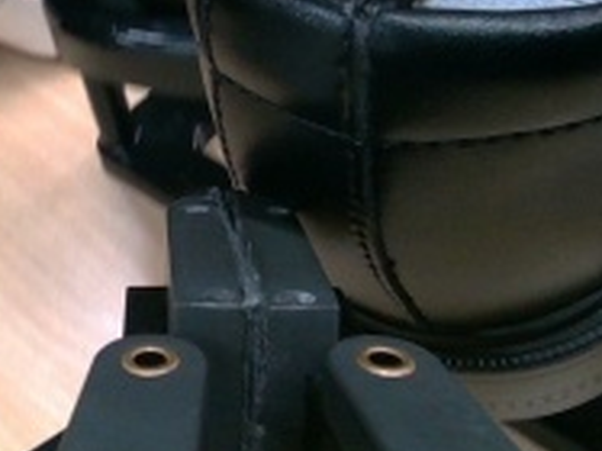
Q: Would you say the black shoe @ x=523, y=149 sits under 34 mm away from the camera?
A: no
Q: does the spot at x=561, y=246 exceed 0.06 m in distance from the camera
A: yes
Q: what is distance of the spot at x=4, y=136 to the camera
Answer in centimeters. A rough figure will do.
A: roughly 34 cm
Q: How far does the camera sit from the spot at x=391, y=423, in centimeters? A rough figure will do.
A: roughly 7 cm
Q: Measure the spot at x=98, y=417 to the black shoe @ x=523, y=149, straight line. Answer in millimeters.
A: roughly 53 mm
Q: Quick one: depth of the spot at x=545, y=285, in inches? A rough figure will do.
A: roughly 4 in
